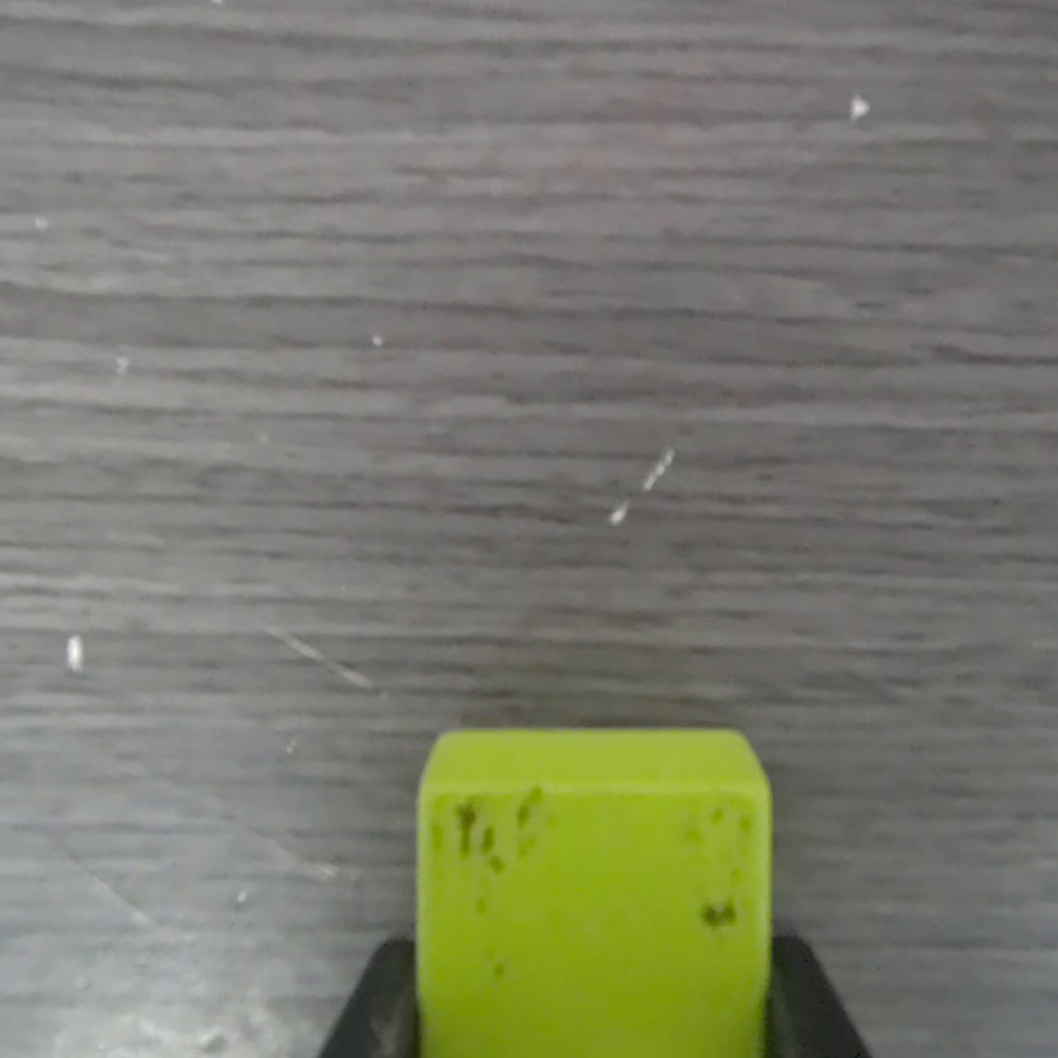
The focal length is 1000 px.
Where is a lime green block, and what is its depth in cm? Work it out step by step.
Position in the image: (592, 839)
Opposite edges: (420, 1017), (762, 1017)
Size in pixels = 762 - 420 = 342 px
Real size ≈ 2.8 cm
Depth = focal length · real size / size in pixels = 1000 · 2.8 / 342 = 8.2 cm
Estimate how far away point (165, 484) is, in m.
0.10
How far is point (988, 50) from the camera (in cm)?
10.0
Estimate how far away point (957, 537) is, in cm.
10.0
